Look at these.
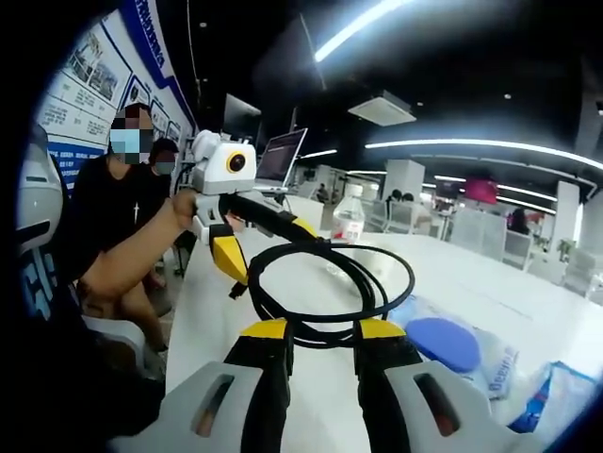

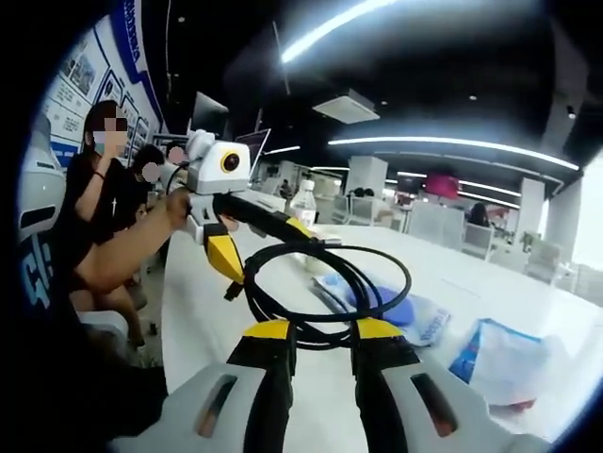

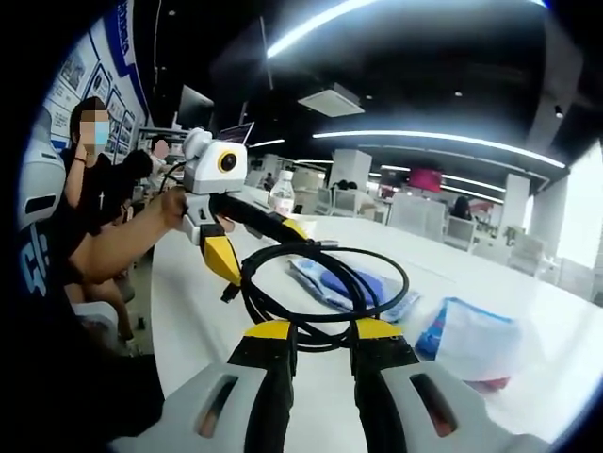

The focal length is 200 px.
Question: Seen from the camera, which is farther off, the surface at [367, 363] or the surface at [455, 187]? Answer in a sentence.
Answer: It's the surface at [455, 187].

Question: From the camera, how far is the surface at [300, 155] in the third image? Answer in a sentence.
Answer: The depth is 5.50 metres.

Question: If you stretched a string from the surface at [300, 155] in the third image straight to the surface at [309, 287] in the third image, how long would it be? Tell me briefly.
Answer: 5.67 metres

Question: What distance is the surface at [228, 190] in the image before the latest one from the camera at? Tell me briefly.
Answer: Roughly 0.24 metres from the viewpoint.

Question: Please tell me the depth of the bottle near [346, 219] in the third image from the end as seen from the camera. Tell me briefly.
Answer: Somewhere near 0.37 metres.

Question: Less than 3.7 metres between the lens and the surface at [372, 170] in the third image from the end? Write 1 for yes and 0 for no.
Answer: 0

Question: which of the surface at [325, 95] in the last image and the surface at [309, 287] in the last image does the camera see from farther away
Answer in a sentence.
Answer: My answer is the surface at [325, 95] in the last image.

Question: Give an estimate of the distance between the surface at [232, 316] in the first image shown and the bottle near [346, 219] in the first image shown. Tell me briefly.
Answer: Looks like 0.25 metres.

